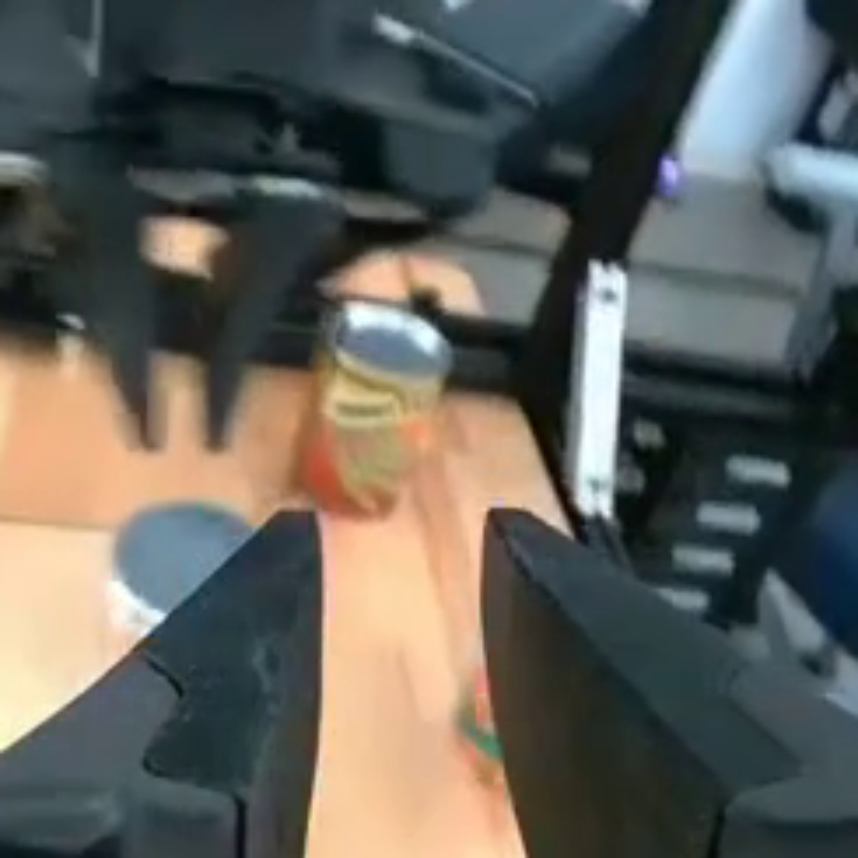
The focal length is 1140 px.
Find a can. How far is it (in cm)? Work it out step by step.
Position in the image: (386, 355)
Opposite edges: (351, 516), (395, 307)
Size in pixels = sqrt((395 - 351)^2 + (516 - 307)^2) = 214 px
True size: about 11.7 cm
Depth = focal length * true size / size in pixels = 1140 * 11.7 / 214 = 62.3 cm
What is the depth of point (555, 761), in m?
0.082
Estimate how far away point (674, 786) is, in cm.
6.3
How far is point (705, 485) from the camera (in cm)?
80.8
